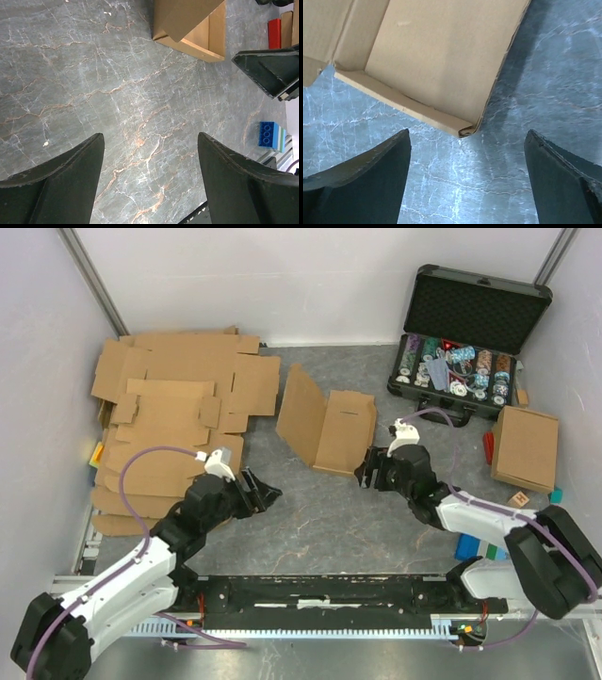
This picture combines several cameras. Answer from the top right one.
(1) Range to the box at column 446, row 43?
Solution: 211 mm.
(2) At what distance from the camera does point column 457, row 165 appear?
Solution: 201 mm.
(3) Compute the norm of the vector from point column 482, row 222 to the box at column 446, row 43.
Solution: 148 mm.
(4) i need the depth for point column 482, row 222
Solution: 190 mm.
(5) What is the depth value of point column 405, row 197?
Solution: 220 mm.
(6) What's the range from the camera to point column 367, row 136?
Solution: 241 mm.
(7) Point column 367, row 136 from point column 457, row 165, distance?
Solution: 96 mm.
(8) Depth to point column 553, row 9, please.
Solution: 176 mm.
